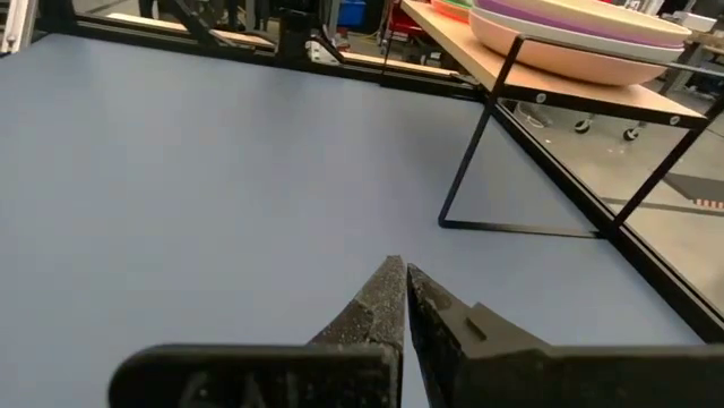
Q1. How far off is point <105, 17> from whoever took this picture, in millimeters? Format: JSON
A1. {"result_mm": 623}

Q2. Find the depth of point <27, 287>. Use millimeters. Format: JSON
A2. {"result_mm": 221}

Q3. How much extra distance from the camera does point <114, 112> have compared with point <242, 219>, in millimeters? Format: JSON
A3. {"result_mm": 97}

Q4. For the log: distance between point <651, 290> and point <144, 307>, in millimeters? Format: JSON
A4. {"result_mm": 421}

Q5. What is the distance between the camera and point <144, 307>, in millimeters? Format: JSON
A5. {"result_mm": 225}

